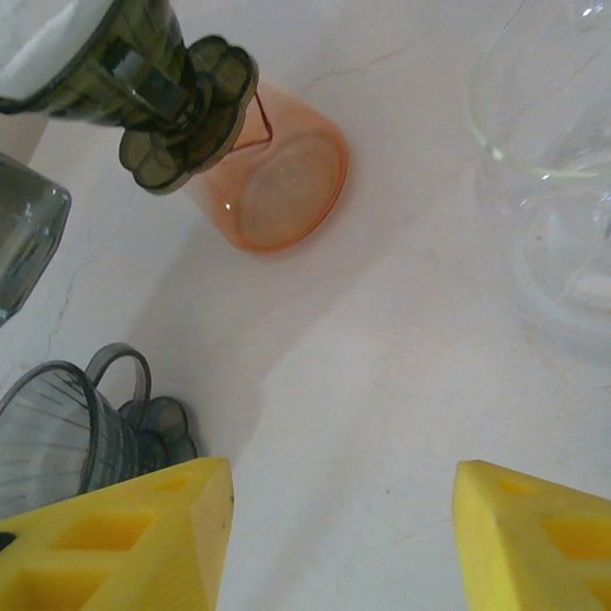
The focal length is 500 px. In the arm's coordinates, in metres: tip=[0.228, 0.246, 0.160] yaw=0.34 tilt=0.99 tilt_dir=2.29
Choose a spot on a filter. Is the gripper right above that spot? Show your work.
Filter: at (21, 51)
Going straight down, the gripper lands at: (510, 509)
Error right in the picture ≈ -0.130 m
Error up in the picture ≈ 0.164 m
Picture right, in the arm's axes = (cos(yaw), sin(yaw)) = (cos(0.34), sin(0.34)) = (0.943, 0.333)
Picture up, in the arm's axes = (-sin(yaw), cos(yaw)) = (-0.333, 0.943)
Move = error right × picture right + error up × picture up = -0.130 × (0.943, 0.333) + 0.164 × (-0.333, 0.943) = (-0.177, 0.111) m
New position = tip + move = (0.228, 0.246) + (-0.177, 0.111) = (0.051, 0.357) m
Distance to move = √((-0.177)² + 0.111²) = 0.209 m
Lined up (within 0.02 m)? 0.209 ≥ 0.02, so no
